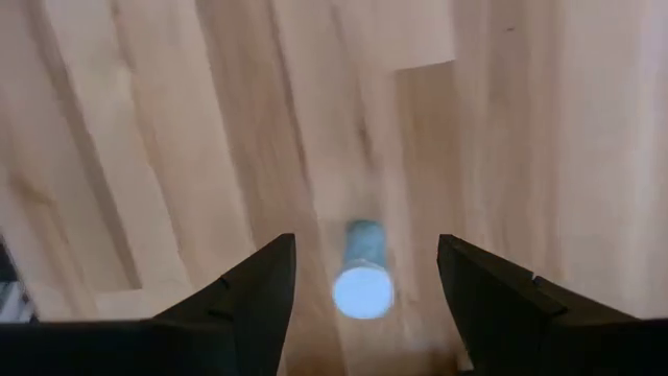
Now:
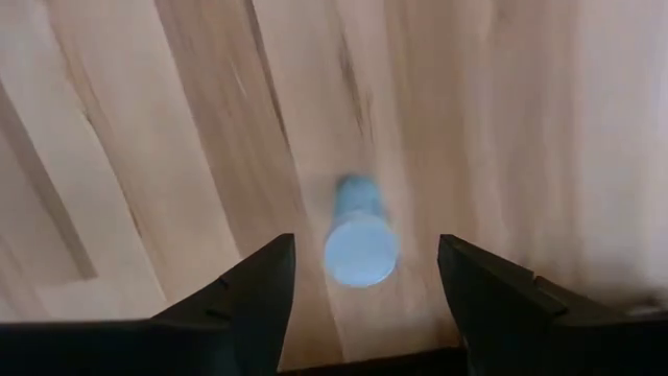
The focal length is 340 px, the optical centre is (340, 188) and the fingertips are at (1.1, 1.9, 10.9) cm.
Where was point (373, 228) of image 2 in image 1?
[378, 269]
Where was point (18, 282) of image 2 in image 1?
[78, 285]
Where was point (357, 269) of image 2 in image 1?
[362, 305]
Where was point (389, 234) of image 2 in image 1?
[392, 274]
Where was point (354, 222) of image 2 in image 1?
[362, 264]
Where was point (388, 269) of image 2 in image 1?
[390, 303]
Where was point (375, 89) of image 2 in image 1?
[385, 152]
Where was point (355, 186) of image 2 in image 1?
[364, 230]
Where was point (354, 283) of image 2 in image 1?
[359, 316]
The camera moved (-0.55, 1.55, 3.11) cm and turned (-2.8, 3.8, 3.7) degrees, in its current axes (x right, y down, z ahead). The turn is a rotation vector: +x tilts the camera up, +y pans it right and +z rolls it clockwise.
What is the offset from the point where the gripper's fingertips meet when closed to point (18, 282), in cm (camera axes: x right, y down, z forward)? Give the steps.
In image 1: (78, 285)
Lens distortion: small
Corrected for the turn = (78, 285) rotated by (2.8, -3.8, -3.7) degrees = (51, 290)
Disparity in x = 51 - 18 = 33 px
Pixels from centre = 51 - 340 = -289 px
Depth = (focal length × move right - pixels from centre × move ahead) / disparity = (340 × (-0.55) - (-289) × 3.11) / 33 = (-187 - (-898.79)) / 33 = 711.79 / 33 = 21.6 cm
Right of the camera ≈ -20.7 cm
Down from the camera ≈ 6.0 cm
Offset = (right, down, depth) - fingertips = (-20.7, 6.0, 21.6) - (1.1, 1.9, 10.9) = (-21.8, 4.1, 10.7) cm
Between the fingers? no
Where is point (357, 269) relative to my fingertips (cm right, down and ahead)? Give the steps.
In image 1: (362, 305)
Lens distortion: small
Corrected for the turn = (362, 305) rotated by (2.8, -3.8, -3.7) degrees = (346, 286)
Disparity in y = 286 - 269 = 17 px
Pixels from centre = 286 - 188 = 98 px
Depth = (focal length × move down - pixels from centre × move ahead) / disparity = (340 × 1.55 - 98 × 3.11) / 17 = (527 - 304.78) / 17 = 222.22 / 17 = 13.1 cm
Right of the camera = (x - centre x) × depth / focal length = (357 - 340) × 13.1 / 340 = 0.7 cm
Down from the camera = (y - centre y) × depth / focal length = (269 - 188) × 13.1 / 340 = 3.1 cm
Offset = (right, down, depth) - fingertips = (0.7, 3.1, 13.1) - (1.1, 1.9, 10.9) = (-0.4, 1.2, 2.2) cm
Between the fingers? no
